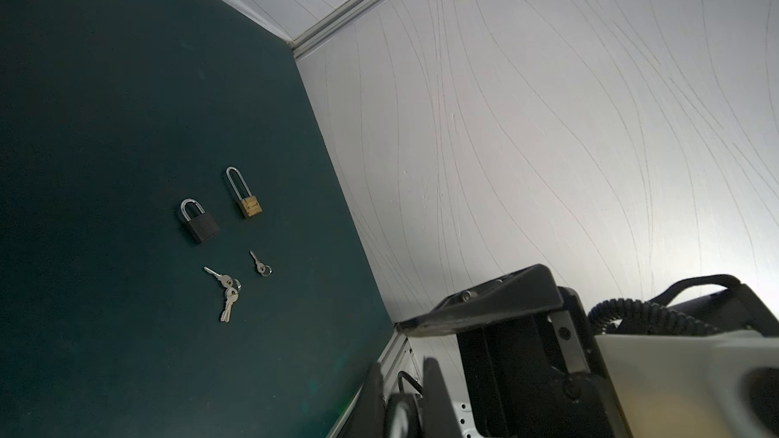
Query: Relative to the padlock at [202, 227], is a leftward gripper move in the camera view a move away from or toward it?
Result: toward
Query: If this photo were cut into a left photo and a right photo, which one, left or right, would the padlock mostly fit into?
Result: left
